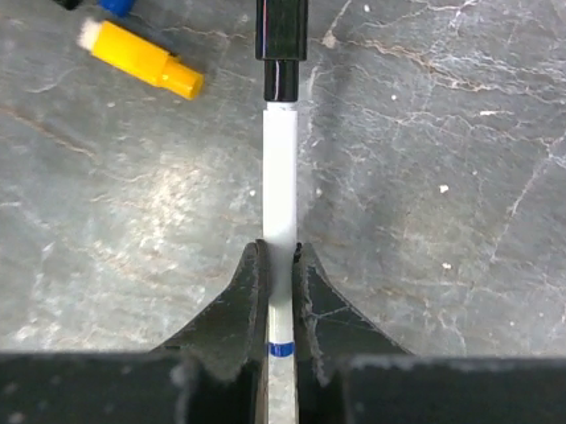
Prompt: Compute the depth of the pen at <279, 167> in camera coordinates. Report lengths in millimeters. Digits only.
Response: 135

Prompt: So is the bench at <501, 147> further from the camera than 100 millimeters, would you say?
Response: Yes.

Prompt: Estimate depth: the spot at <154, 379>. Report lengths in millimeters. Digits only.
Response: 34

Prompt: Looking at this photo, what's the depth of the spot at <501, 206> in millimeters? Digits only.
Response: 165

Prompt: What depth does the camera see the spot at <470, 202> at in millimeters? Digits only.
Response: 166

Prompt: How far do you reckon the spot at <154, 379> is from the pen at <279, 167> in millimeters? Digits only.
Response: 104

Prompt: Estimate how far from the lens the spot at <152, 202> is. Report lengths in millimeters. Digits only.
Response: 182

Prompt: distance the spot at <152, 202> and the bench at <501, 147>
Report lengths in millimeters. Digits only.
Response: 118

